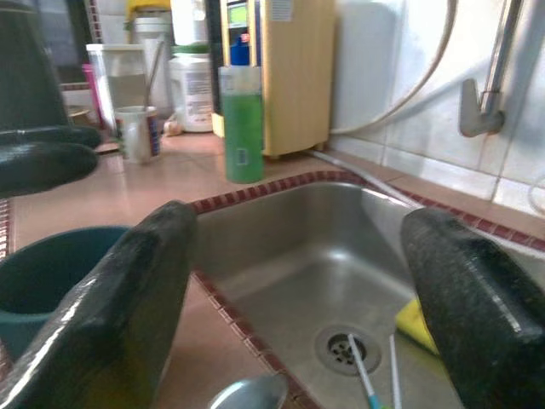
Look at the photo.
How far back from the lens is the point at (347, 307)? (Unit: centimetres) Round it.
roughly 52 cm
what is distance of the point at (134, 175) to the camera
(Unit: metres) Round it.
roughly 0.58 m
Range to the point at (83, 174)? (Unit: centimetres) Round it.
roughly 21 cm
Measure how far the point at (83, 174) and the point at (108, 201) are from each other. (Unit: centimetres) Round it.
roughly 29 cm
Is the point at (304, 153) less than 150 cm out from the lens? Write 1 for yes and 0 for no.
1
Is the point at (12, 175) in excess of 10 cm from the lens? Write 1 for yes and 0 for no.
1
